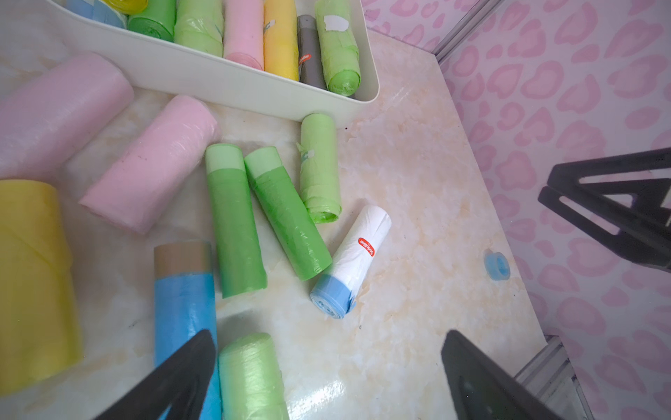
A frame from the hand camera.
Direction to move the gripper sideways, away from the light green roll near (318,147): right.
Shifting the storage box near (161,66) onto where the light green roll near (318,147) is means going, along the camera's axes, 150 mm to the right, 58 mm down and 69 mm forward.
To place the storage box near (161,66) at the red label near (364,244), the robot would have to move it horizontally to the right in the image.
Looking at the image, the red label is positioned relative to the storage box near (161,66) in this vertical direction: down.
